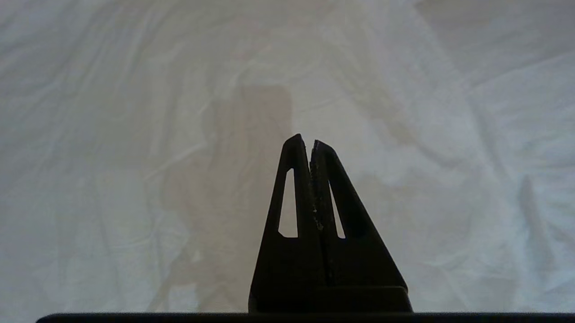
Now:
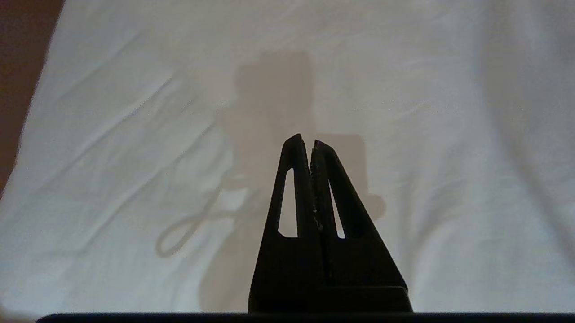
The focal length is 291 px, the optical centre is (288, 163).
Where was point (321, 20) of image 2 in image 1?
[83, 164]
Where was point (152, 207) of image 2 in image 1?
out of view
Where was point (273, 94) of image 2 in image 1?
[50, 257]
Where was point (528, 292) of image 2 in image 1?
out of view
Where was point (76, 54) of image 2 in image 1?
out of view
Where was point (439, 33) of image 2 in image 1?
[179, 147]
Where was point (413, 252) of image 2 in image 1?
out of view
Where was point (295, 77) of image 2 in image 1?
[67, 232]
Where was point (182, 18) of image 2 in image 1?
out of view
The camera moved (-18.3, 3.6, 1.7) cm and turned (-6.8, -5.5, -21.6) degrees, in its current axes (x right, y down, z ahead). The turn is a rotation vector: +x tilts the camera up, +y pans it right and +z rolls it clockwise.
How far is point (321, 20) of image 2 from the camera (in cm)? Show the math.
Match in image 1: (83, 164)
Lens distortion: small
Without the rotation = (83, 164) rotated by (6.8, 5.5, 21.6) degrees = (137, 63)
Parallax in x = 137 - 321 = -184 px
Pixels from centre = 137 - 288 = -151 px
Depth = (focal length * move right - pixels from centre * move ahead) / parallax = (291 * (-18.3) - (-151) * 1.7) / (-184) = (-5325.3 - (-256.7)) / (-184) = -5068.6 / (-184) = 27.5 cm
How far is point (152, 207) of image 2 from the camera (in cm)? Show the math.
Match in image 1: out of view, so can't triangulate
Estimated depth: about 34.5 cm
